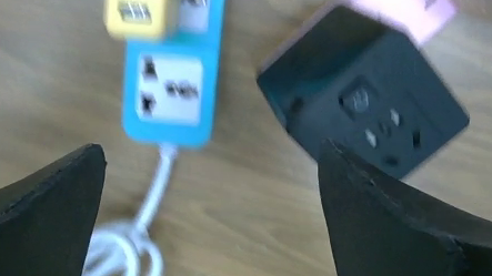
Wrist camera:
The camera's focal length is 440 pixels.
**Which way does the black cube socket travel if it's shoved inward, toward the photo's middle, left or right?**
Left

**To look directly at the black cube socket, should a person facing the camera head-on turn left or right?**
Left

